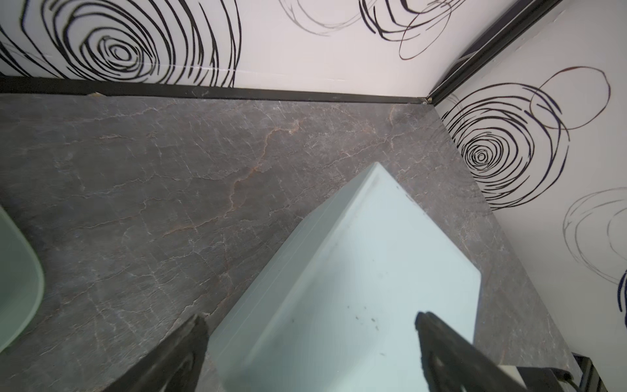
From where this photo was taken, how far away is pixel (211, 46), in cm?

31.6

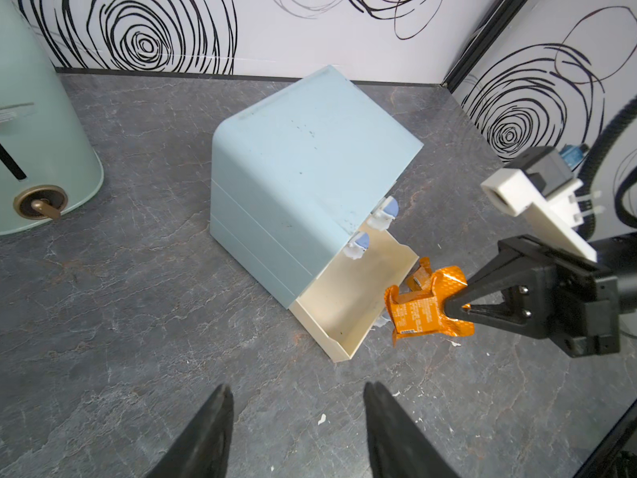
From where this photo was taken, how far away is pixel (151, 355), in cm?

25.5

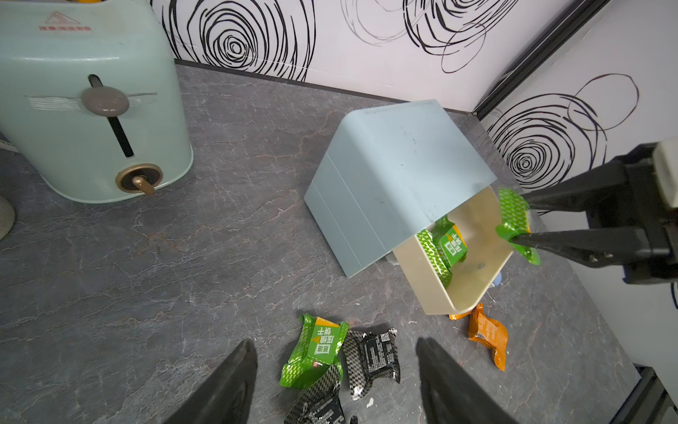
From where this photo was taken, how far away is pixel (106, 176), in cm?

22.3

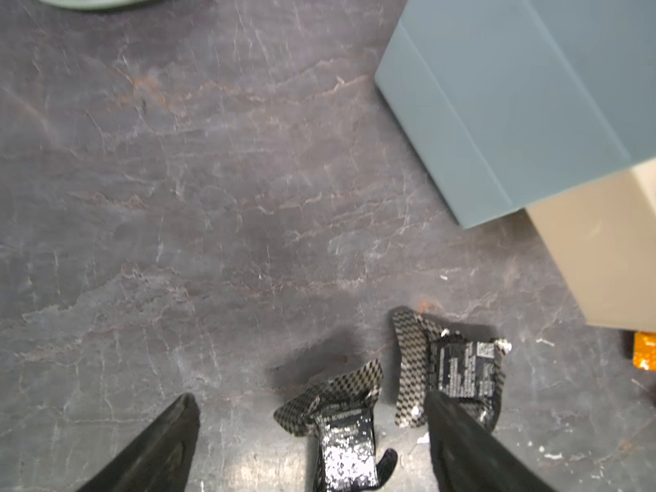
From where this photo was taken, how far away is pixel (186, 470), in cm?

8.2

